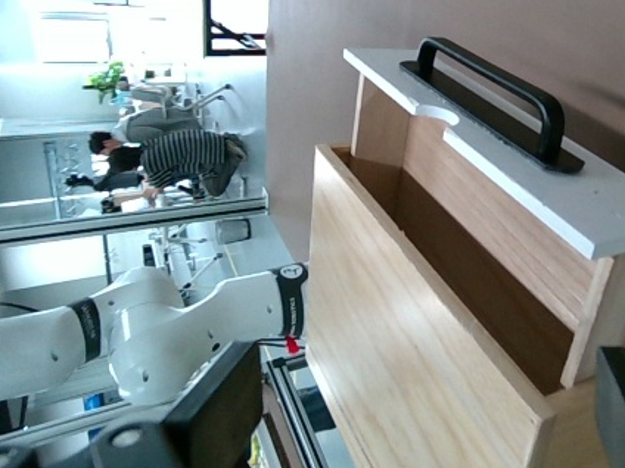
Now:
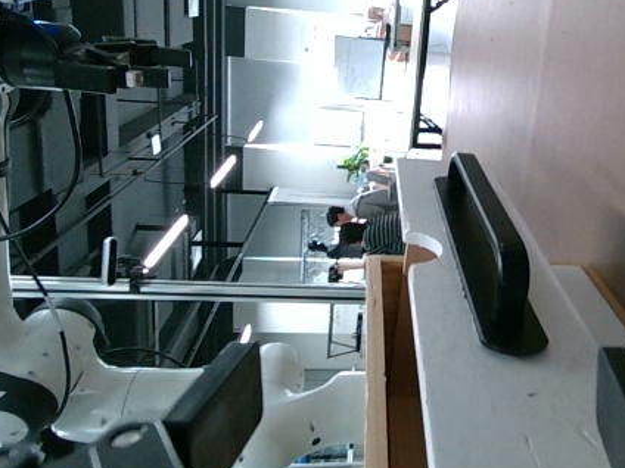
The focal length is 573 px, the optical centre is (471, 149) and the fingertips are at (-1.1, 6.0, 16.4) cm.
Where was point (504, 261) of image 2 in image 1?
[546, 108]
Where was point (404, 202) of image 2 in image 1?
[392, 85]
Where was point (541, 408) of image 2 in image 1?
[607, 197]
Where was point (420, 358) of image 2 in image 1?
[513, 182]
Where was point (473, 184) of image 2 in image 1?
[471, 59]
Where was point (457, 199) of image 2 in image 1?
[428, 78]
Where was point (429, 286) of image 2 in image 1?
[473, 139]
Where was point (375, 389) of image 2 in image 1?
[400, 239]
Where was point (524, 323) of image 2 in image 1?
[559, 154]
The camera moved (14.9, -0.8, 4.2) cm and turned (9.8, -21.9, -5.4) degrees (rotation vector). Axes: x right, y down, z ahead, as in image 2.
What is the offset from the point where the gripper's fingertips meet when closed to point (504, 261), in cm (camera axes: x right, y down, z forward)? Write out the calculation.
Match in image 1: (546, 108)
Lens distortion: small
Corrected for the turn = (546, 108) rotated by (-9.8, 21.9, 5.4) degrees = (794, 228)
Parallax in x = 794 - 504 = 290 px
Pixels from centre = 794 - 471 = 323 px
Depth = (focal length × move right - pixels from centre × move ahead) / parallax = (573 × 14.9 - 323 × 4.2) / 290 = (8537.7 - 1356.6) / 290 = 7181.1 / 290 = 24.8 cm
Right of the camera = (x - centre x) × depth / focal length = (504 - 471) × 24.8 / 573 = 1.4 cm
Down from the camera = (y - centre y) × depth / focal length = (261 - 149) × 24.8 / 573 = 4.8 cm
Offset = (right, down, depth) - fingertips = (1.4, 4.8, 24.8) - (-1.1, 6.0, 16.4) = (2.5, -1.2, 8.4) cm
If I closed now, would that point be between the fingertips? no
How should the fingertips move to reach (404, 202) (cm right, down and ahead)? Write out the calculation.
Match in image 1: (392, 85)
Lens distortion: small
Corrected for the turn = (392, 85) rotated by (-9.8, 21.9, 5.4) degrees = (616, 187)
Parallax in x = 616 - 404 = 212 px
Pixels from centre = 616 - 471 = 145 px
Depth = (focal length × move right - pixels from centre × move ahead) / parallax = (573 × 14.9 - 145 × 4.2) / 212 = (8537.7 - 609) / 212 = 7928.7 / 212 = 37.4 cm
Right of the camera = (x - centre x) × depth / focal length = (404 - 471) × 37.4 / 573 = -4.4 cm
Down from the camera = (y - centre y) × depth / focal length = (202 - 149) × 37.4 / 573 = 3.5 cm
Offset = (right, down, depth) - fingertips = (-4.4, 3.5, 37.4) - (-1.1, 6.0, 16.4) = (-3.3, -2.5, 21.0) cm
If I closed now, would that point be between the fingertips? no
